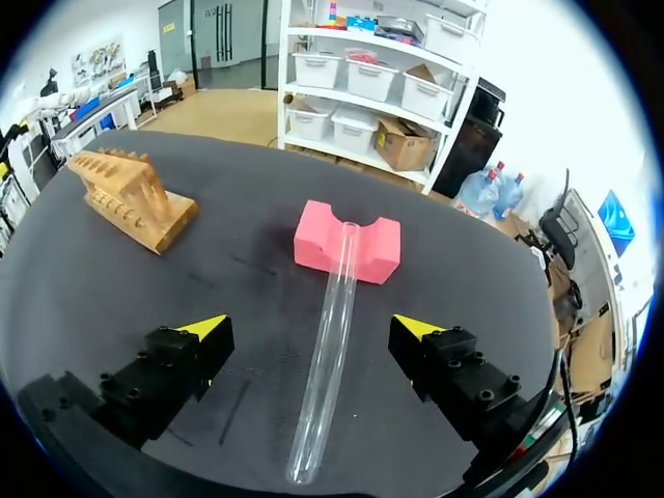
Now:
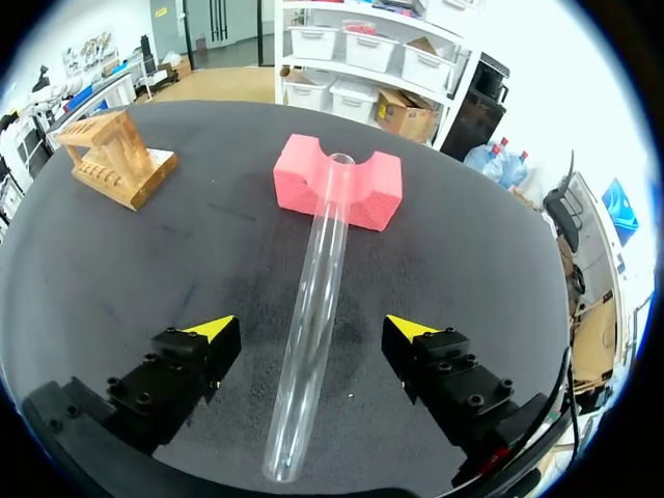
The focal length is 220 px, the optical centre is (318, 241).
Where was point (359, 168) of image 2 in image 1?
[365, 231]
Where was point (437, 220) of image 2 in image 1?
[430, 270]
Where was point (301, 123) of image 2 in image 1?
[311, 176]
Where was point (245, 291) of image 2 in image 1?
[270, 336]
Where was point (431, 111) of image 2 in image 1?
[429, 139]
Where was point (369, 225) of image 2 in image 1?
[373, 280]
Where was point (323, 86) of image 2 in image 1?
[324, 114]
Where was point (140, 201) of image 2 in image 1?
[164, 246]
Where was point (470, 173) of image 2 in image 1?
[463, 218]
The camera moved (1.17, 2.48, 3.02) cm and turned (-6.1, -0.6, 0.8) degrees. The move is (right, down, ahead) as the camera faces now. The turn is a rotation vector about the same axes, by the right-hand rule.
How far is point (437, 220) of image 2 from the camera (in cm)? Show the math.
Match in image 1: (430, 270)
Lens distortion: too large to triangulate
Depth by eye ≈ 17.3 cm
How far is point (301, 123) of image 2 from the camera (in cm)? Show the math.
Match in image 1: (311, 176)
Lens distortion: too large to triangulate
Depth by eye ≈ 22.8 cm
